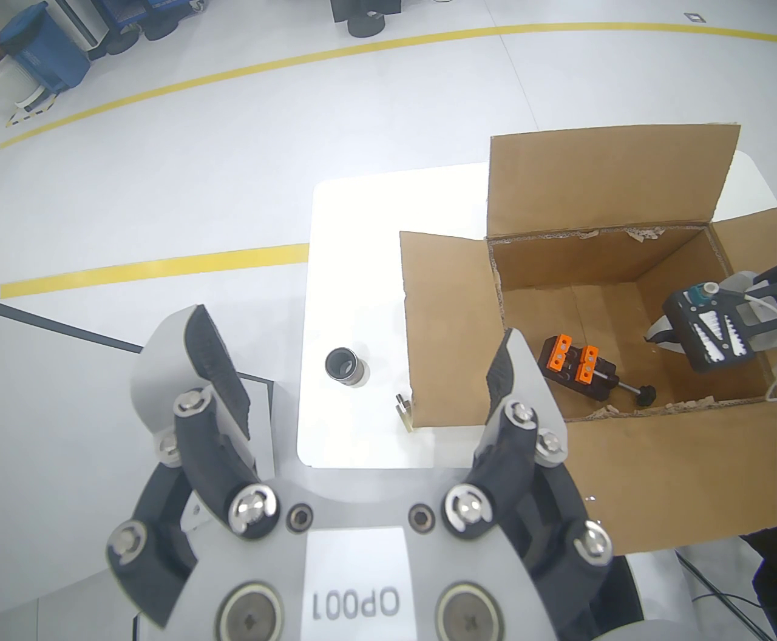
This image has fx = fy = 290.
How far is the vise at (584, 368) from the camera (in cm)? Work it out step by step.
Actual size ≈ 18.2 cm
Endpoints: (541, 349), (654, 399)
Size in the image = √((654 - 541)² + (399 - 349)²) = 124 px
Distance = focal length · actual size / size in the image = 290 · 18.2 / 124 = 42.6 cm
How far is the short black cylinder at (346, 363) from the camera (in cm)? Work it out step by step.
Actual size ≈ 4.8 cm
Endpoints: (332, 378), (355, 356)
Size in the image = √((355 - 332)² + (378 - 356)²) = 32 px
Distance = focal length · actual size / size in the image = 290 · 4.8 / 32 = 43.5 cm
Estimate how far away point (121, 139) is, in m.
1.775
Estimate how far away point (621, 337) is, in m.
0.464
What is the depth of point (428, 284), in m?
0.343
